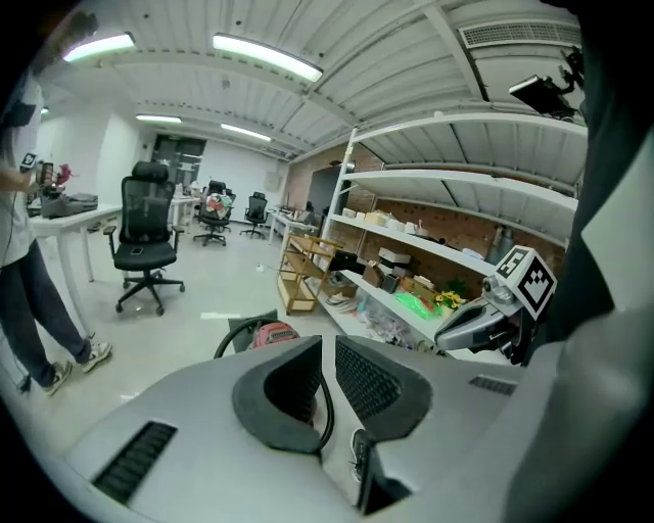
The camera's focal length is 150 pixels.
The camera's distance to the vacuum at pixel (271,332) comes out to 0.6 metres.
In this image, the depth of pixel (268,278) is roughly 2.0 metres.
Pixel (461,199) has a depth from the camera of 0.9 metres.
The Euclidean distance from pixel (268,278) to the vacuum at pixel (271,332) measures 1.5 metres.
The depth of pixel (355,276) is 1.3 metres.
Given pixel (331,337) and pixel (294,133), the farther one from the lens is pixel (294,133).
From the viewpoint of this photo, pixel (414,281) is 1.2 metres away.
